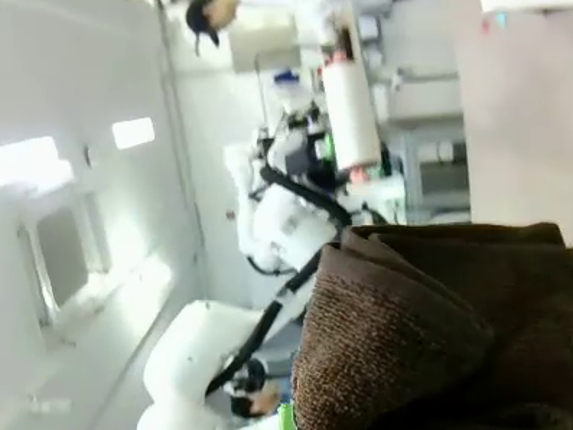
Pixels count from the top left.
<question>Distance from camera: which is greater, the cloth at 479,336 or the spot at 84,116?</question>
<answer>the spot at 84,116</answer>
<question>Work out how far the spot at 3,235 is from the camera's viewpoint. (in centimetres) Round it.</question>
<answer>around 229 cm</answer>
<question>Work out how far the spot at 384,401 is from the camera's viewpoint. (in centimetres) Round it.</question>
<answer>around 12 cm</answer>
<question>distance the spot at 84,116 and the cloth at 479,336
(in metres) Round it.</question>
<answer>around 3.62 m</answer>
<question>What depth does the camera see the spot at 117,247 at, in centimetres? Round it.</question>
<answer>around 366 cm</answer>
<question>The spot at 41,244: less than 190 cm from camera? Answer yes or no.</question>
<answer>no</answer>
